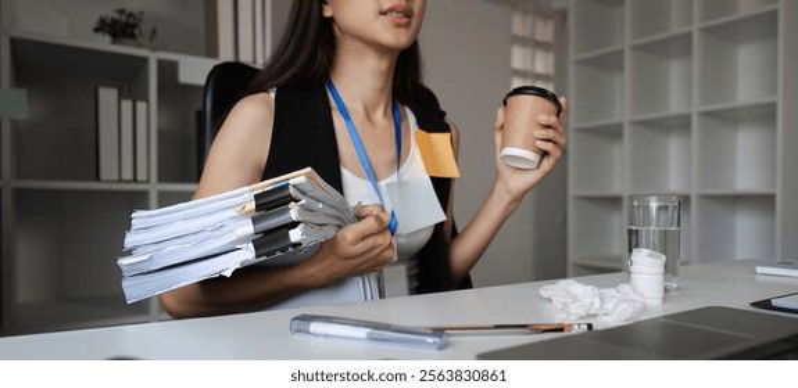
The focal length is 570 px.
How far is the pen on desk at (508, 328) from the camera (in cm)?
54.3
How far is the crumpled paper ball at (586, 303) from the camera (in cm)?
62.8
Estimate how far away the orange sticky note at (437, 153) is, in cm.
98.6
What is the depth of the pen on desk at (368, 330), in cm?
49.8
